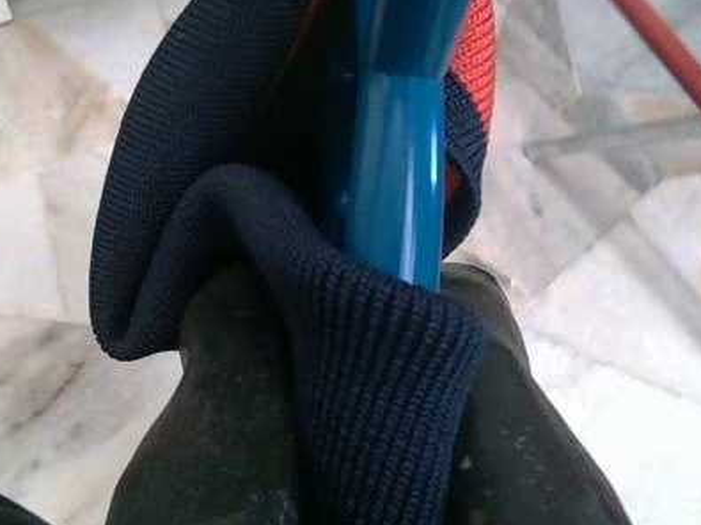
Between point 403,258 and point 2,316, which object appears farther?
point 2,316

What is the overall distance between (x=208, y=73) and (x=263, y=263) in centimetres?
2.8

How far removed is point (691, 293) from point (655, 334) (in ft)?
0.262

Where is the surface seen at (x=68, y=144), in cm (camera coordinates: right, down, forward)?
(-37.7, -15.7, 91.6)

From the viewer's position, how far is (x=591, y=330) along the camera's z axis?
885 mm

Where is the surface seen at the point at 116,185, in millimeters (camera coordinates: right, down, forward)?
(-31, -10, 93)

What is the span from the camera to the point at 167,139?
8.8cm

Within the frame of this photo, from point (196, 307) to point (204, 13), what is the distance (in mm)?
34

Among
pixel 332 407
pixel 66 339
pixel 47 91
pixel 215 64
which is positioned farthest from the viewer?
pixel 47 91

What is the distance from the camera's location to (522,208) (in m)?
0.950

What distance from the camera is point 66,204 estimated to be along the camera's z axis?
0.875m

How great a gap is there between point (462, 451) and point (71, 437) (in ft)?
2.559

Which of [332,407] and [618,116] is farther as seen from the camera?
[618,116]

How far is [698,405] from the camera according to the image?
0.862 m

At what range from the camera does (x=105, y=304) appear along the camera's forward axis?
0.335 ft

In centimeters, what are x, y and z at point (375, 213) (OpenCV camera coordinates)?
(0.2, -0.5, 6.8)

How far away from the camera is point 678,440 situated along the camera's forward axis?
840 millimetres

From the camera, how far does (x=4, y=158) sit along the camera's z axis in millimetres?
891

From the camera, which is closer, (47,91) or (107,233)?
(107,233)

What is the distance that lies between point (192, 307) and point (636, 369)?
87.5 cm

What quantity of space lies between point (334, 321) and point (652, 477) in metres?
0.861

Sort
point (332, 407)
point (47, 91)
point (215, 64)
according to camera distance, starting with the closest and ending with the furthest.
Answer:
point (332, 407) < point (215, 64) < point (47, 91)

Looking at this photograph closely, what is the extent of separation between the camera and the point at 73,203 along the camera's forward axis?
0.877m
